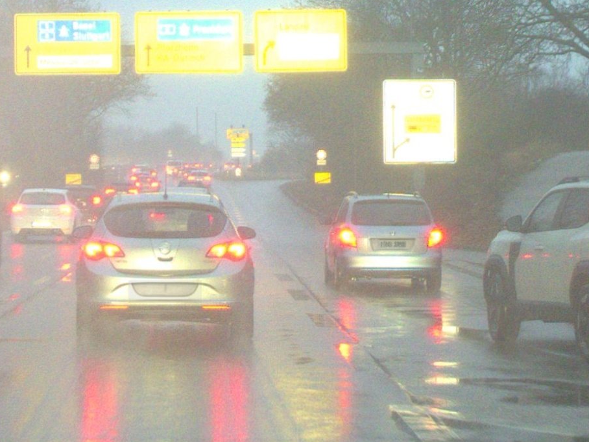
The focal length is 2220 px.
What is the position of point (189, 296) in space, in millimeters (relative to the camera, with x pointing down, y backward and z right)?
(713, -21062, -991)

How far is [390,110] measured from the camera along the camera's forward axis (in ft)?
240

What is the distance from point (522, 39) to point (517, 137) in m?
3.21

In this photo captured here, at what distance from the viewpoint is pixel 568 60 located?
239 ft

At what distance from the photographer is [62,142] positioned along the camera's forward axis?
238 feet

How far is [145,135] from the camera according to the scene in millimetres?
72837

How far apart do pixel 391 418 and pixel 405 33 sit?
1256 cm

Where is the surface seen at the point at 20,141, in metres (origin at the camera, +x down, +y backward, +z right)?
(-2.58, -72.51, -8.96)

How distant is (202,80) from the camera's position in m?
72.8

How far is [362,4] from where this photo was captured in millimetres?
72829

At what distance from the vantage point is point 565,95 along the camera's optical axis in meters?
72.8

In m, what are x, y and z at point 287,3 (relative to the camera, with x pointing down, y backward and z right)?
(-7.06, -72.76, -0.25)

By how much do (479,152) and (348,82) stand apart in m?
4.87

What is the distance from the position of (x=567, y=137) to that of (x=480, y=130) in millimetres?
2793

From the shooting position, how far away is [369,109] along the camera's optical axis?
240 ft

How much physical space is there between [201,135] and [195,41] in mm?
3093

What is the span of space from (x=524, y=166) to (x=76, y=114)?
14758 millimetres

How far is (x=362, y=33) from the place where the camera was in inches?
2873
